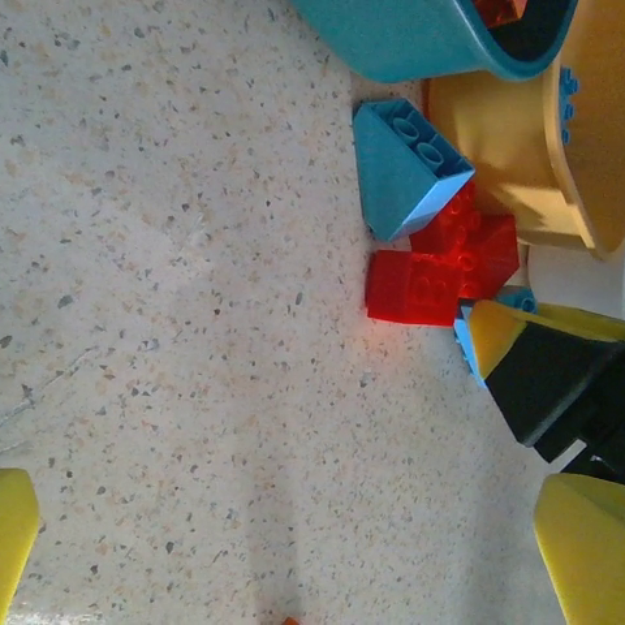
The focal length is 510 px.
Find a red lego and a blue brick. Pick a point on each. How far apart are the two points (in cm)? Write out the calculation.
Red lego: at (464, 254), depth ≈ 25.1 cm
Blue brick: at (412, 169), depth ≈ 20.5 cm
Difference across the image ≈ 4.8 cm
Depth difference = 25.1 - 20.5 = 4.6 cm
Straight-line distance = √(difference across the image² + depth difference²) = √(4.8² + 4.6²) = 6.6 cm
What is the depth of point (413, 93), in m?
0.241
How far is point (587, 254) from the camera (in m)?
0.318
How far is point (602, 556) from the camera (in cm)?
7.5
